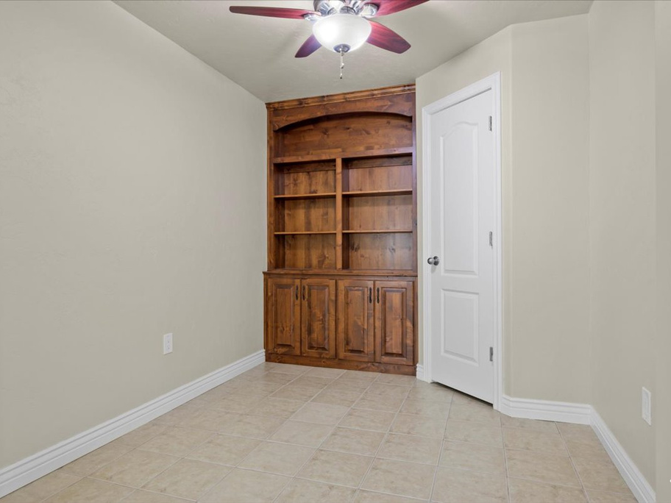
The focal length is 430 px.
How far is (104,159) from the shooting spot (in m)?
2.45

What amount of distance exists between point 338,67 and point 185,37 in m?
1.17

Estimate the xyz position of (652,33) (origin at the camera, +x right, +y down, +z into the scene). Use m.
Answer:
(1.34, -0.92, 1.86)

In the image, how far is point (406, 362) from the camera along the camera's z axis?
12.5ft

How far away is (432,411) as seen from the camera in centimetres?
296

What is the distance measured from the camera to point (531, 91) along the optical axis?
2852mm

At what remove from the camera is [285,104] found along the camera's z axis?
428 cm

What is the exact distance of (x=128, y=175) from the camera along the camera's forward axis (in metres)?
2.62

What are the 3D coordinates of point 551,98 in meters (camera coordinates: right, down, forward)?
(1.39, -0.99, 2.81)

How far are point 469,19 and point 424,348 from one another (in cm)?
246

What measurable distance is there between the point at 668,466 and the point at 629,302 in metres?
1.02

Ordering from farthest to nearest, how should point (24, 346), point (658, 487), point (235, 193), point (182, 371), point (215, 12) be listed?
point (235, 193) → point (182, 371) → point (215, 12) → point (24, 346) → point (658, 487)

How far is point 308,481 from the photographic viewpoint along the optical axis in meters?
2.05

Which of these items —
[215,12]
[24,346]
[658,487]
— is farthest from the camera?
[215,12]

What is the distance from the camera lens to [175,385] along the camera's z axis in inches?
119

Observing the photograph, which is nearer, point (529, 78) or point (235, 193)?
point (529, 78)

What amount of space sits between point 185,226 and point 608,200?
8.85ft

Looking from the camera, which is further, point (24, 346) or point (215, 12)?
point (215, 12)

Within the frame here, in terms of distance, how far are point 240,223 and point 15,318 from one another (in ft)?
6.97

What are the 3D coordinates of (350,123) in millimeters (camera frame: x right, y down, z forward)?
(149, -1286, 4325)

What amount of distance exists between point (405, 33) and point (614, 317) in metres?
2.17

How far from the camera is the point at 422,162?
145 inches

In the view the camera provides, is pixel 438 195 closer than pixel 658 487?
No
